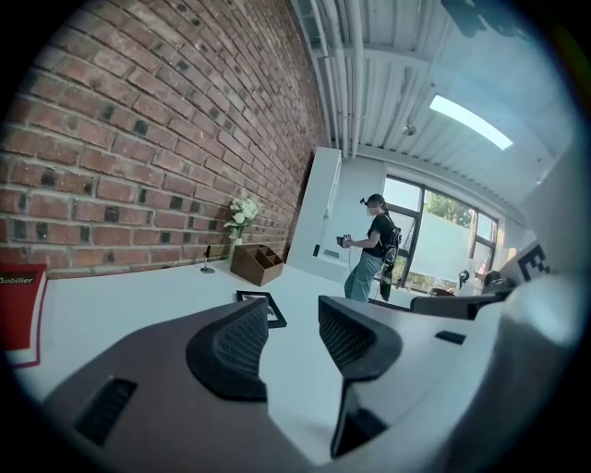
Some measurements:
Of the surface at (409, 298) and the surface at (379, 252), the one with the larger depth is the surface at (409, 298).
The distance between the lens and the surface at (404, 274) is 233 cm.
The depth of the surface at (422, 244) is 228 cm.
